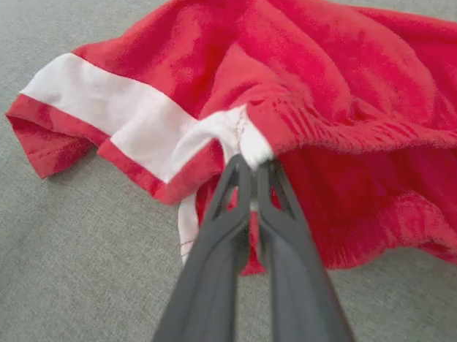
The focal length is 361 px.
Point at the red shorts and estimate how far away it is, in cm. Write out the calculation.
Location: (360, 77)
Endpoints: (335, 269), (358, 6)
Size in pixels = sqrt((358 - 335)^2 + (269 - 6)^2) = 264 px
Actual size: about 12.3 cm
Depth = focal length * actual size / size in pixels = 361 * 12.3 / 264 = 16.8 cm
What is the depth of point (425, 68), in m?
0.163
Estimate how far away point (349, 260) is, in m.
0.142
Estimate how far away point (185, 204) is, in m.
0.171
